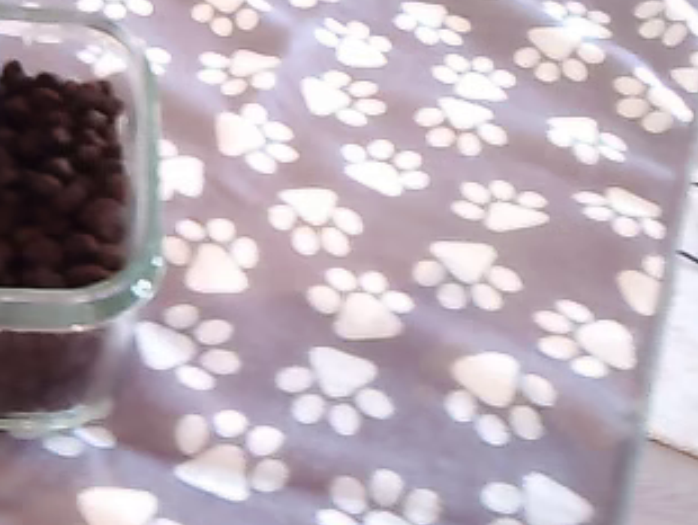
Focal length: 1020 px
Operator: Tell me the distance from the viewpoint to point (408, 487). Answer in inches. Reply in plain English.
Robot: 11 in or so.
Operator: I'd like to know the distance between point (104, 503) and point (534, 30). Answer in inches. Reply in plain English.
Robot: roughly 12 in
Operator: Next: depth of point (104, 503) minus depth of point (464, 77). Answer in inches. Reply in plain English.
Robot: -7 in, approximately.
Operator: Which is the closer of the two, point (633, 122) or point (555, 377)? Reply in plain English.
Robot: Point (555, 377) is in front.
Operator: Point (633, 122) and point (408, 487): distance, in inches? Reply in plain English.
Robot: About 8 in, straight-line.
